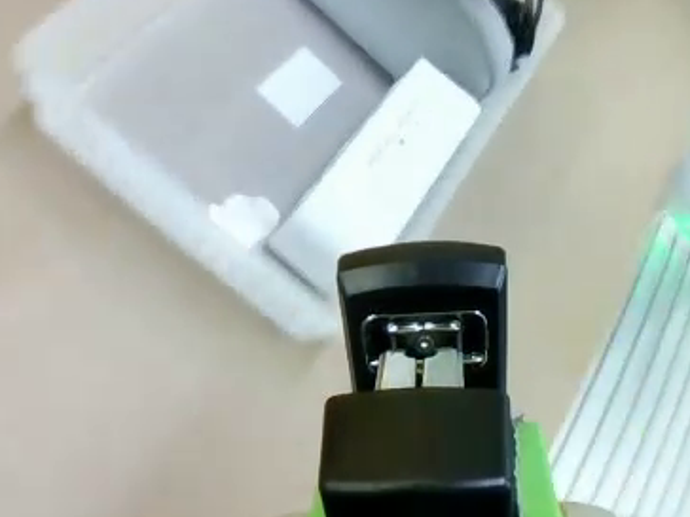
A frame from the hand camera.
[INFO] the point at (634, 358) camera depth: 25.5 inches
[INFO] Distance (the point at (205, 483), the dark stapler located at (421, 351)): 9.8 inches
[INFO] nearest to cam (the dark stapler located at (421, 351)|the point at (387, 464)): the point at (387, 464)
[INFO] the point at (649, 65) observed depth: 23.1 inches
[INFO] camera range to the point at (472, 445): 3.9 inches
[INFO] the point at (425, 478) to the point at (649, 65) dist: 23.6 inches
